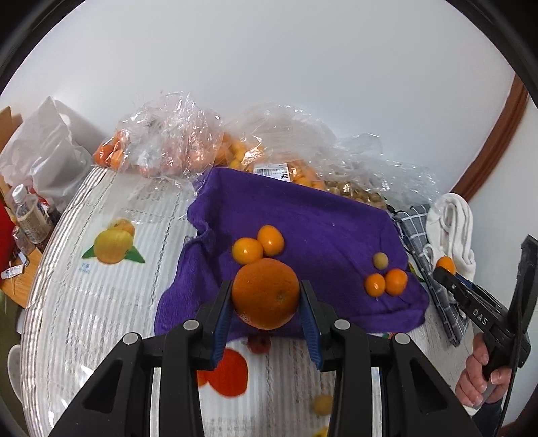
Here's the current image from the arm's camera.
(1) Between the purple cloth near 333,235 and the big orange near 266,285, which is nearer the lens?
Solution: The big orange.
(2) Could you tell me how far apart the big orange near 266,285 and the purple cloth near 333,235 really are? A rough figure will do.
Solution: Approximately 9 inches.
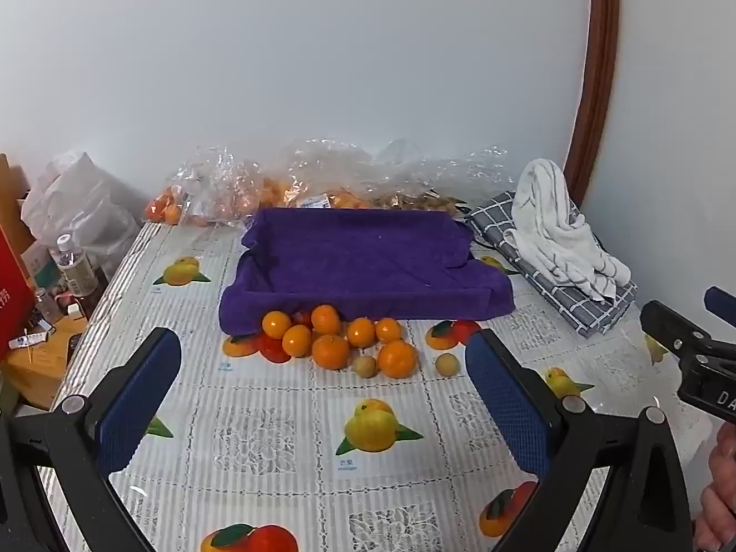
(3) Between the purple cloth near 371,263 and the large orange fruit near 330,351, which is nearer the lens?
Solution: The large orange fruit.
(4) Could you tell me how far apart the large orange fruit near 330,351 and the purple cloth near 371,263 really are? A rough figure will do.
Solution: Approximately 7 inches.
